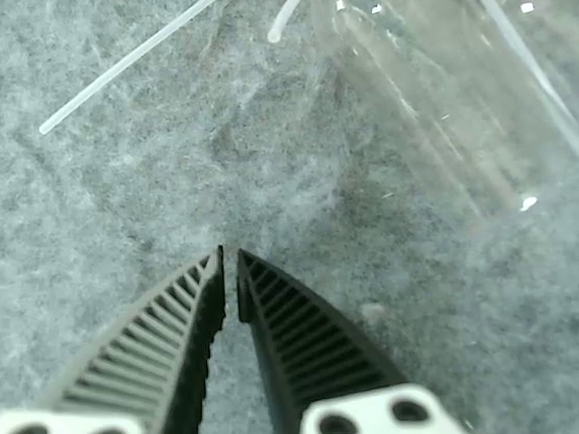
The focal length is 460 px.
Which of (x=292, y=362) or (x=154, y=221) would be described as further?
(x=154, y=221)

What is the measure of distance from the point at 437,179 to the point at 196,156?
0.076 m

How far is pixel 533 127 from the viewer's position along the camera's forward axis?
14.7cm

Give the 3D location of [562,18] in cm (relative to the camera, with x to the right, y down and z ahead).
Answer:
(8.9, -6.5, 15.3)

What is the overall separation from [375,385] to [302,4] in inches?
4.98

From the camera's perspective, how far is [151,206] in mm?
147

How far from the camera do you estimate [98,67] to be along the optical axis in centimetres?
15.6

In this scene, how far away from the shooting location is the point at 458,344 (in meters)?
0.136

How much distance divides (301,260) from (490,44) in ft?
0.305

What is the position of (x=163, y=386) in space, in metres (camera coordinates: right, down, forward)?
(-0.023, 0.031, 0.085)

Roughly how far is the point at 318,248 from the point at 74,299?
3.02 inches

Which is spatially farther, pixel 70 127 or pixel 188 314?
pixel 70 127

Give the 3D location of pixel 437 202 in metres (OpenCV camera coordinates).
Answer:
(0.045, -0.004, 0.144)

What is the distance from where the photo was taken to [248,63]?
6.09 inches

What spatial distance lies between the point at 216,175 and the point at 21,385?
86mm

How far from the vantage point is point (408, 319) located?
0.138 meters

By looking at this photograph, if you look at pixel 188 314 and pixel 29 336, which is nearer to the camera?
pixel 188 314

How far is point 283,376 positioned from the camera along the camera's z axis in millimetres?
89

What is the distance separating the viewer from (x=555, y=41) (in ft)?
0.499

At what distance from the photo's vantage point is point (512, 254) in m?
0.140

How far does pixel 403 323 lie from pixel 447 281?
0.71 inches
